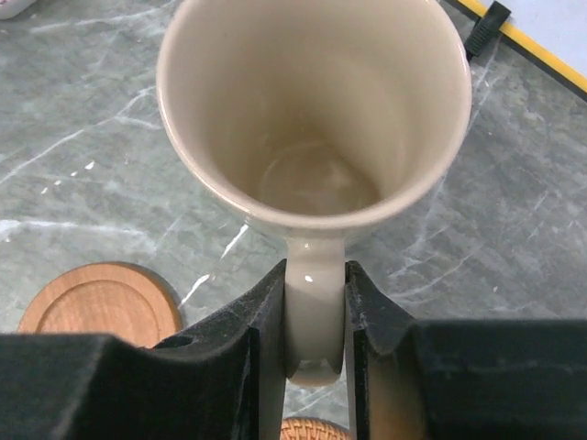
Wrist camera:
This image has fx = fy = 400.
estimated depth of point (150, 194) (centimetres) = 25.6
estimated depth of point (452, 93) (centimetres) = 10.6
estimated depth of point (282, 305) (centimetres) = 12.4
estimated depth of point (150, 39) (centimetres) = 27.3
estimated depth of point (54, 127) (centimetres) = 26.6
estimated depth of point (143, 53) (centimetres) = 27.2
